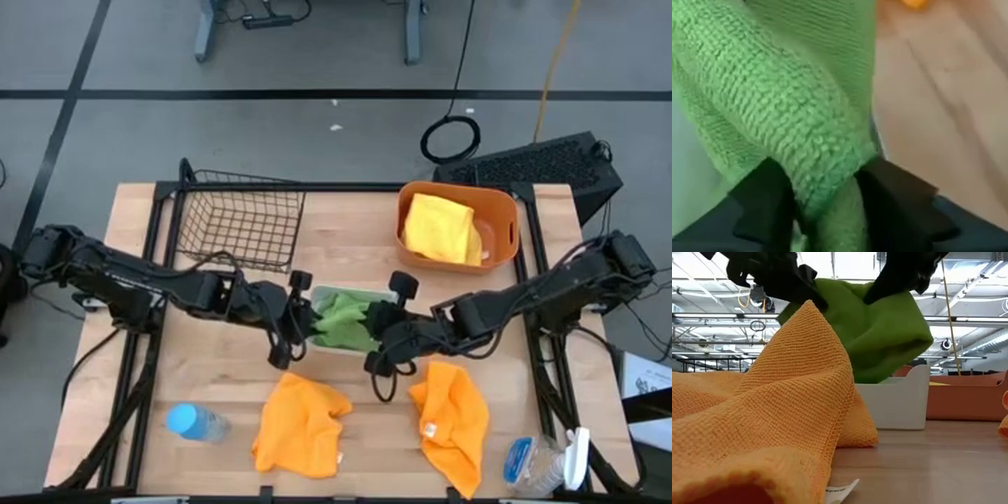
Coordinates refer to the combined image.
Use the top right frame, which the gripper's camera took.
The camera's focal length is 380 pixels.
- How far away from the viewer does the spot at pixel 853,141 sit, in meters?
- about 0.09 meters
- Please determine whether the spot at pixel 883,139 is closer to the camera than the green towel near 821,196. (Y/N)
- N
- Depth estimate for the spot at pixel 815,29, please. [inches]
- about 5 inches
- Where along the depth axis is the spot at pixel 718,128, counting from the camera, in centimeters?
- about 11 centimeters
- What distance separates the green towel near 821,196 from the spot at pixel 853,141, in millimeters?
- about 15 millimeters
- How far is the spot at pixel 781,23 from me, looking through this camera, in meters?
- about 0.13 meters
